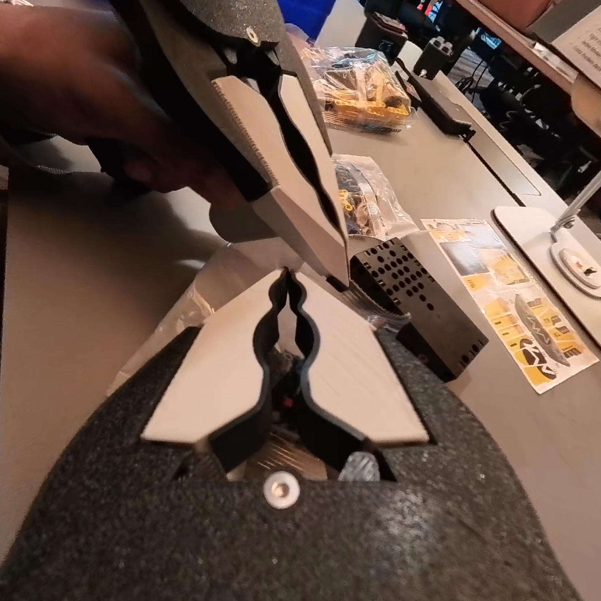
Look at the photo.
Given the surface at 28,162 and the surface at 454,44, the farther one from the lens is the surface at 454,44.
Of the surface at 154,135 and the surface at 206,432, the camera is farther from the surface at 154,135.
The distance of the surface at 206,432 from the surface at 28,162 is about 214 millimeters.
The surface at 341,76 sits 369 millimeters from the camera.
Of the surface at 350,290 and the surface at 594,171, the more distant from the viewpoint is the surface at 594,171.
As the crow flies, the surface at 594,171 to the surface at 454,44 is 1163 millimeters.
